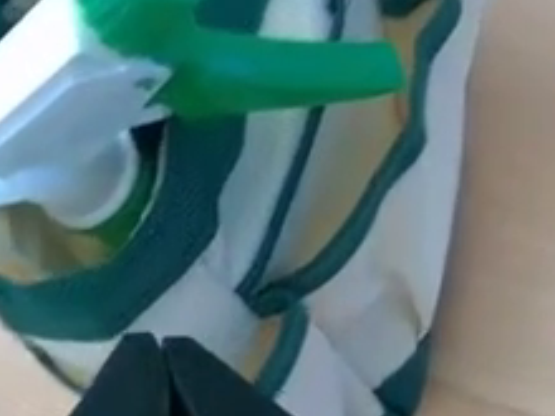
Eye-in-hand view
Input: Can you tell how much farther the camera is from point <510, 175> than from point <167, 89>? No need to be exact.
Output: 0.14 metres
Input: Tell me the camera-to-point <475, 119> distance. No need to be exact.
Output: 0.29 metres
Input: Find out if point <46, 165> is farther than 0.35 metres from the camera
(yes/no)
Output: no
